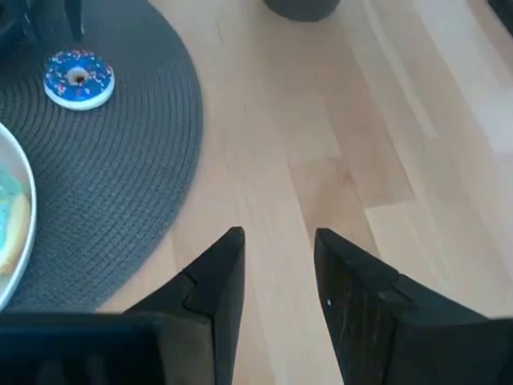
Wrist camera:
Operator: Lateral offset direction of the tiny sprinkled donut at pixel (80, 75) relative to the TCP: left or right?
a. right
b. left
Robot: b.
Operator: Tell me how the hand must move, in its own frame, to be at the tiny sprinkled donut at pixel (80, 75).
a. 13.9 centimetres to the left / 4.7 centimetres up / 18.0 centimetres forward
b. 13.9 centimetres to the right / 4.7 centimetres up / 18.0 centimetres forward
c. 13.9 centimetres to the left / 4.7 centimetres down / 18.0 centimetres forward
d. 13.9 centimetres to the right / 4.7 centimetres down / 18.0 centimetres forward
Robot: a.
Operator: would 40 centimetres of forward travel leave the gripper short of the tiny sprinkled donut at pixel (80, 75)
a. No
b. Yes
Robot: a.
